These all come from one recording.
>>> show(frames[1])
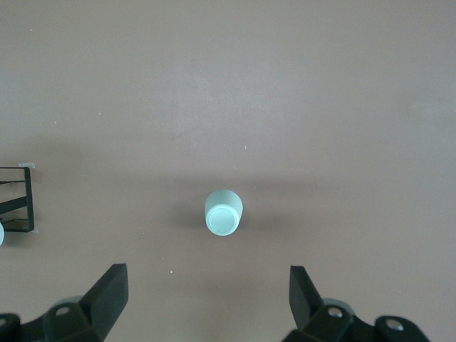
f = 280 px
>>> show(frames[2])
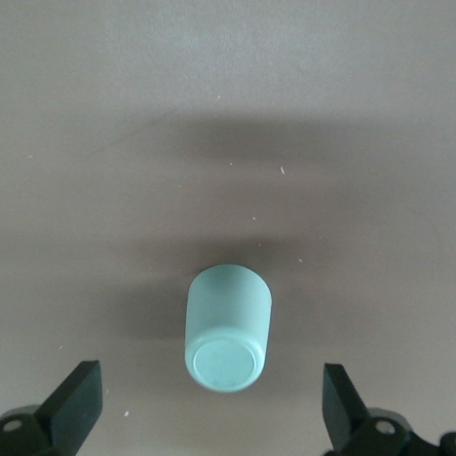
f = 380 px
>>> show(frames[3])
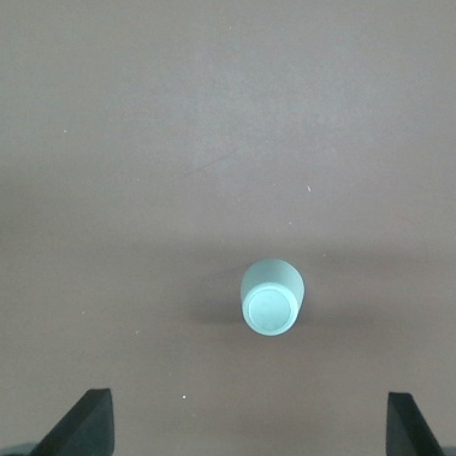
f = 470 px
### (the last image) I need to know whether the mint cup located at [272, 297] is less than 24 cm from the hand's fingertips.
no

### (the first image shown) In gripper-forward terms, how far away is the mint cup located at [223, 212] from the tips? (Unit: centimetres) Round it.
about 30 cm

